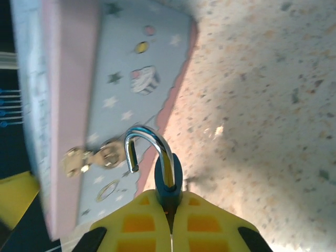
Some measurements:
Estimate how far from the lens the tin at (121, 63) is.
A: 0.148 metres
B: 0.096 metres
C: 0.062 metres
B: 0.096 metres
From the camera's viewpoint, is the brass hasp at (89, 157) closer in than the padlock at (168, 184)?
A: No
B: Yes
A: No
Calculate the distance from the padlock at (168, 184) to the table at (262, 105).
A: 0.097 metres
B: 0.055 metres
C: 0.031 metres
B: 0.055 metres
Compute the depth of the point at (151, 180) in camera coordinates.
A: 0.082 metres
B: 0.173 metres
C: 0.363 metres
B: 0.173 metres
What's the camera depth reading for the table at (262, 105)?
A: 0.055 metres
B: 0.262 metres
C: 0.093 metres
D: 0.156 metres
C: 0.093 metres
